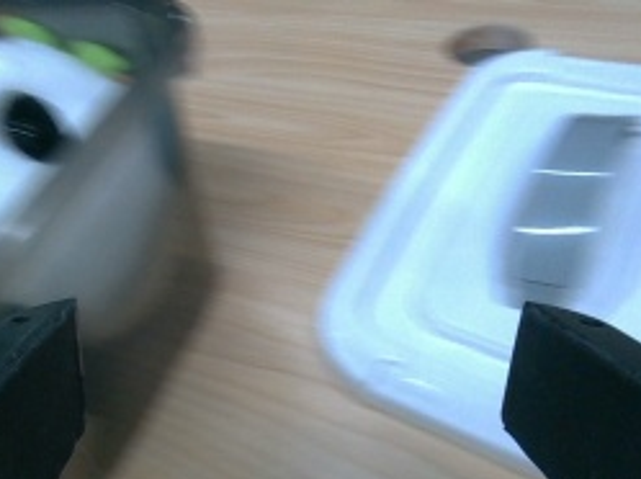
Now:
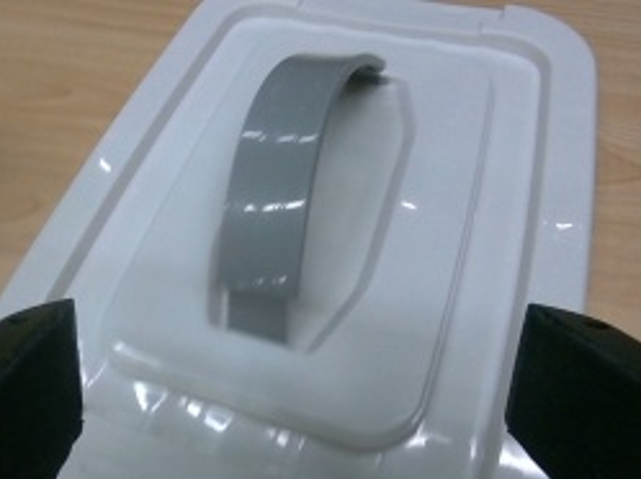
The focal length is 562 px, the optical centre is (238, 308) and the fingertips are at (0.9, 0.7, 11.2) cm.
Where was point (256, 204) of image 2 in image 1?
[547, 223]
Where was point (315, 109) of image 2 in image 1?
[595, 155]
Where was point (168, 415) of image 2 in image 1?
[469, 361]
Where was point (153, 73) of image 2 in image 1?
[434, 124]
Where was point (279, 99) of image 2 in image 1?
[568, 146]
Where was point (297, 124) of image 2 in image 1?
[579, 165]
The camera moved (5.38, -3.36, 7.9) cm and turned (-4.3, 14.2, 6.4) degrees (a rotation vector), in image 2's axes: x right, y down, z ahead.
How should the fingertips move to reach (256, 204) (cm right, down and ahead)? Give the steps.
Same point in image 1: (547, 223)
Lens distortion: small
Without the rotation = (547, 223) rotated by (4.3, -14.2, -6.4) degrees = (376, 165)
Parallax in x = 376 - 256 = 120 px
Pixels from centre = 376 - 238 = 138 px
Depth = (focal length * move right - pixels from centre * move ahead) / parallax = (562 * 5.38 - 138 * 7.9) / 120 = (3023.56 - 1090.2) / 120 = 1933.36 / 120 = 16.1 cm
Right of the camera = (x - centre x) * depth / focal length = (256 - 238) * 16.1 / 562 = 0.5 cm
Down from the camera = (y - centre y) * depth / focal length = (204 - 308) * 16.1 / 562 = -3.0 cm
From the fingertips = (right, down, depth) - fingertips = (0.5, -3.0, 16.1) - (0.9, 0.7, 11.2) = (-0.4, -3.7, 4.9) cm
Is that point where the fingertips would close? no
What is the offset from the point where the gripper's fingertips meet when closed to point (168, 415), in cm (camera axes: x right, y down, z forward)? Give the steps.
Same point in image 1: (469, 361)
Lens distortion: small
Without the rotation = (469, 361) rotated by (4.3, -14.2, -6.4) degrees = (320, 300)
Parallax in x = 320 - 168 = 152 px
Pixels from centre = 320 - 238 = 82 px
Depth = (focal length * move right - pixels from centre * move ahead) / parallax = (562 * 5.38 - 82 * 7.9) / 152 = (3023.56 - 647.8) / 152 = 2375.76 / 152 = 15.6 cm
Right of the camera = (x - centre x) * depth / focal length = (168 - 238) * 15.6 / 562 = -1.9 cm
Down from the camera = (y - centre y) * depth / focal length = (415 - 308) * 15.6 / 562 = 3.0 cm
From the fingertips = (right, down, depth) - fingertips = (-1.9, 3.0, 15.6) - (0.9, 0.7, 11.2) = (-2.8, 2.3, 4.4) cm
Is that point where the fingertips would close? no
